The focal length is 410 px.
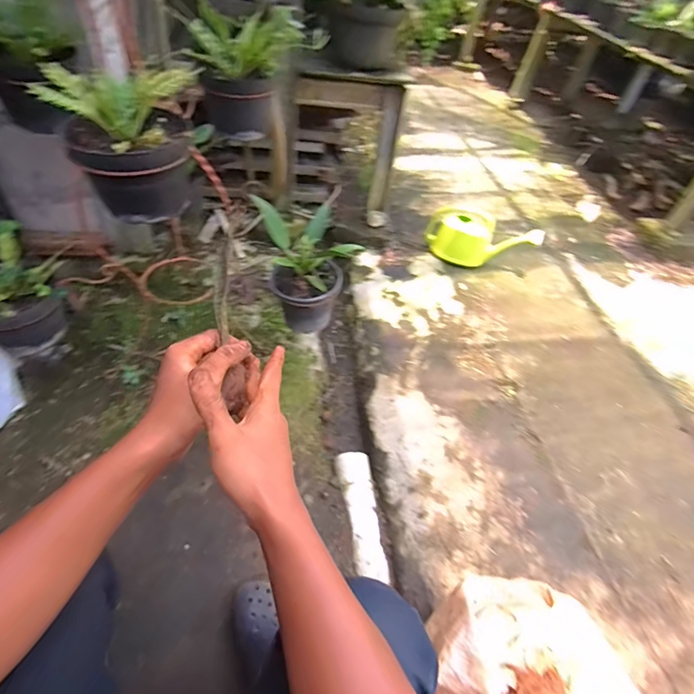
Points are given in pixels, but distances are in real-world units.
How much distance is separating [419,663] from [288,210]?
1492 mm

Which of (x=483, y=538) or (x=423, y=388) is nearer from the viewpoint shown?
(x=483, y=538)

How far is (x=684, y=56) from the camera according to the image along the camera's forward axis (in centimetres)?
171.8

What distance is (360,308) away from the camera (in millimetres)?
1393

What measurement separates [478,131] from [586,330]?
174.6cm

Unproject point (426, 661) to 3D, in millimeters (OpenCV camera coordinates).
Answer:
(73, 291, 384)

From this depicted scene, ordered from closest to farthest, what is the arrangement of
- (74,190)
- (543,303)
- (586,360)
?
(74,190)
(586,360)
(543,303)

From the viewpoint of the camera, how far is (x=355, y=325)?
1370 millimetres

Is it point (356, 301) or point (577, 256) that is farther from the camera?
point (577, 256)

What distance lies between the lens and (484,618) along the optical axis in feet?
2.248

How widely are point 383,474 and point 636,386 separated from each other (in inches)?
32.62

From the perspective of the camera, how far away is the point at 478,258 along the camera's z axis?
1531 millimetres

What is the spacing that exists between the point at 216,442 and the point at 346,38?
151.3 cm

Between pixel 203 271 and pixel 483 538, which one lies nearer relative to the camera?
pixel 483 538

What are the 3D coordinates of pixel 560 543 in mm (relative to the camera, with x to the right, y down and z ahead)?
(480, 441, 928)

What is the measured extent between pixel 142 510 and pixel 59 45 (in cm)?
93.5

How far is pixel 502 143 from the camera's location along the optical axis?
2.424 meters

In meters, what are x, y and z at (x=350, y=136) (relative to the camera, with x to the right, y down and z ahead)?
(0.020, -1.159, 2.258)

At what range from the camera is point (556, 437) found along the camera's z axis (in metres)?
1.112

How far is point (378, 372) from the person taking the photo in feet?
4.014

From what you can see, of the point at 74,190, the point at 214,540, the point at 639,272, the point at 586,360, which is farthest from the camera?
the point at 639,272

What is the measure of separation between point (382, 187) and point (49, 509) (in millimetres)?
1467

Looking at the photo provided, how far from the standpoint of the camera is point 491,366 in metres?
1.255
